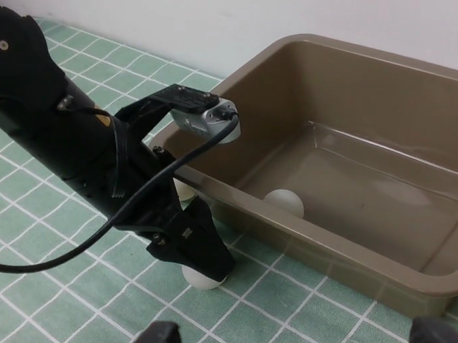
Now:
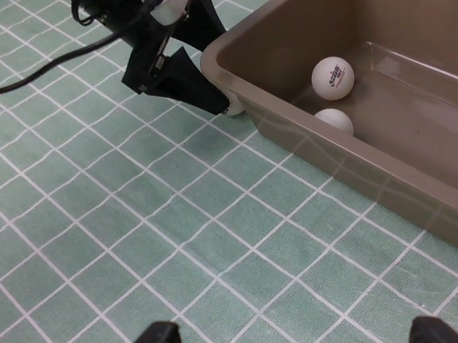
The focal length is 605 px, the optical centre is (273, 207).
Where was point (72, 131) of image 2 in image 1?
[24, 226]
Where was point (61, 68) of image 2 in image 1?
[11, 163]
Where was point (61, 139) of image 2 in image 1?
[13, 235]
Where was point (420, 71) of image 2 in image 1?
[361, 146]
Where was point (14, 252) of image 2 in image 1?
out of view
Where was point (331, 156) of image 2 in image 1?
[279, 235]
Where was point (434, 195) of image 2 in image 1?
[377, 269]
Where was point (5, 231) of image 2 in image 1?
out of view
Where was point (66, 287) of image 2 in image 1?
out of view
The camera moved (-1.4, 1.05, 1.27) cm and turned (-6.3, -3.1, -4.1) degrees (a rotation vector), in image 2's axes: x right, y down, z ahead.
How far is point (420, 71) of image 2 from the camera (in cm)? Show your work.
In image 1: (361, 146)
Lens distortion: small
Without the rotation = (361, 146) rotated by (6.3, 3.1, 4.1) degrees = (403, 85)
Disparity in x = 403 − 420 = -17 px
Pixels from centre = 403 − 273 = 130 px
Depth = (focal length × move right − pixels from centre × move ahead) ÷ disparity = (605 × (-1.4) − 130 × 1.27) ÷ (-17) = (-847 − 165.1) ÷ (-17) = -1012.1 ÷ (-17) = 59.5 cm
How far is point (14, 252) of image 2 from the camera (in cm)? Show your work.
In image 1: out of view, so can't triangulate
Depth by eye ≈ 52.2 cm
